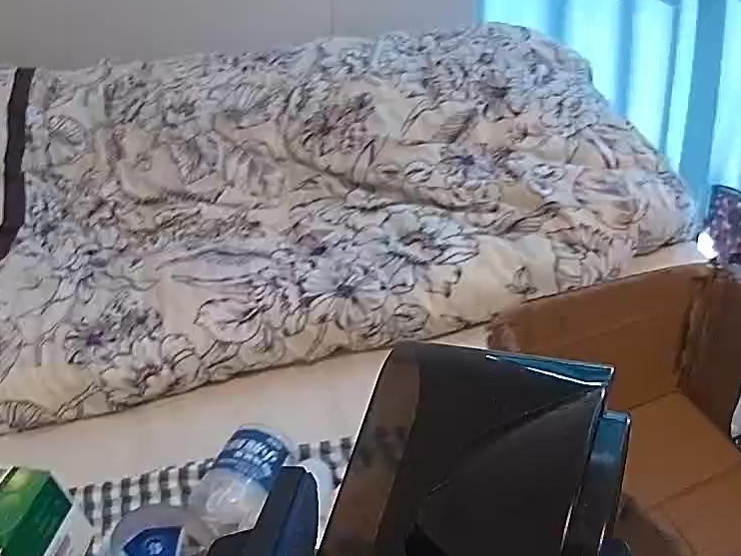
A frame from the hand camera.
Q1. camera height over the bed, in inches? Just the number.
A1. 14.9

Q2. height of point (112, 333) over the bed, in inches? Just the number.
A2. 2.6

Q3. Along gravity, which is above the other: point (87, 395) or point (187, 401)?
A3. point (87, 395)

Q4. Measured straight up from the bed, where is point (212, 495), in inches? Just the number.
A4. 2.0

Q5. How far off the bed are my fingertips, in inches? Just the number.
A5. 10.9

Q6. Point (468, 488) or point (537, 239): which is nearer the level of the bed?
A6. point (537, 239)

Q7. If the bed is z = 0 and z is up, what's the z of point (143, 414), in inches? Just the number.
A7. 0.0

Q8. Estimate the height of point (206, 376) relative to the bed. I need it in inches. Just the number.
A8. 0.8

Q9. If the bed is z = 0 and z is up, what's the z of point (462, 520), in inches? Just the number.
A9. 12.0

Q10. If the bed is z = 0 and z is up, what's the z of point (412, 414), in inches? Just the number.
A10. 12.2

